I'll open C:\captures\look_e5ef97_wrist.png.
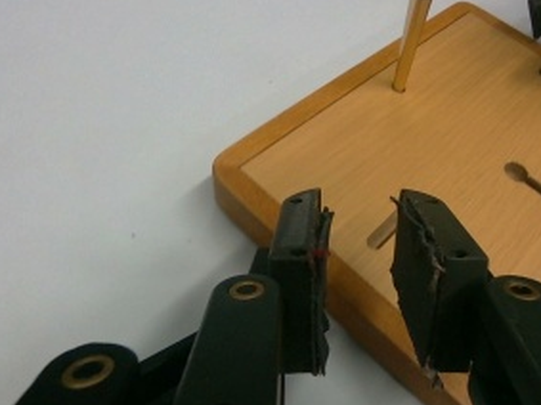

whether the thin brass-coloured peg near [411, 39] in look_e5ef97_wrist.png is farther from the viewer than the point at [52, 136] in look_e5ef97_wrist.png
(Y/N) N
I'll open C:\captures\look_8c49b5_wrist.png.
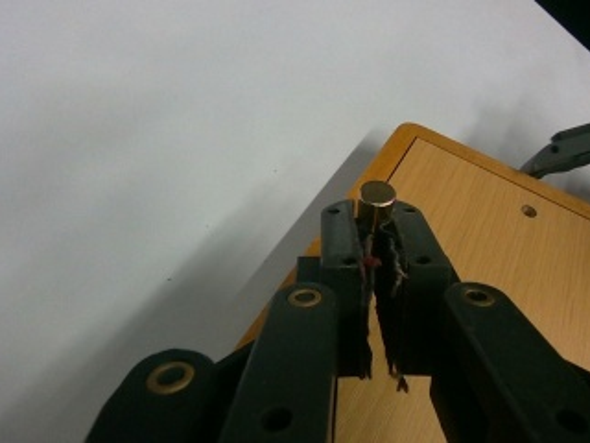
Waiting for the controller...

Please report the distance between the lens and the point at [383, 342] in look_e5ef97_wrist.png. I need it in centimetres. Approx. 11.8 centimetres
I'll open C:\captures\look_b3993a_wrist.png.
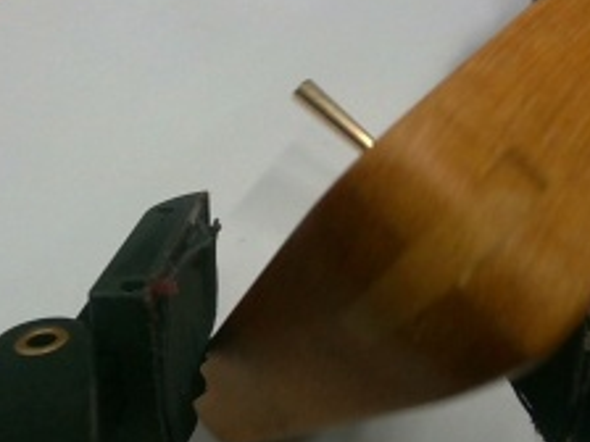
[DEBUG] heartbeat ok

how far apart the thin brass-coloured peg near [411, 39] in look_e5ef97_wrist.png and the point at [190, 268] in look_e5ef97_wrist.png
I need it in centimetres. Approx. 11.7 centimetres
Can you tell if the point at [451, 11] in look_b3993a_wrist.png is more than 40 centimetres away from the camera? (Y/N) N
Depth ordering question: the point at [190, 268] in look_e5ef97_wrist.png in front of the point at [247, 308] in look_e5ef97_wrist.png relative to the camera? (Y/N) N
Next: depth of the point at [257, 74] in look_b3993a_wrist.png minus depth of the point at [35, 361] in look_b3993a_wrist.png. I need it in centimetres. Approx. 19.0 centimetres
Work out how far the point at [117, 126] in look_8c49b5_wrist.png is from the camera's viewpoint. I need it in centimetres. Approx. 13.6 centimetres
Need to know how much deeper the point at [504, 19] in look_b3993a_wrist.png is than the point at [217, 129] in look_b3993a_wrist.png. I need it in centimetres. Approx. 4.1 centimetres
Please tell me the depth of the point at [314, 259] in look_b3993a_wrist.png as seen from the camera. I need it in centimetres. Approx. 6.8 centimetres
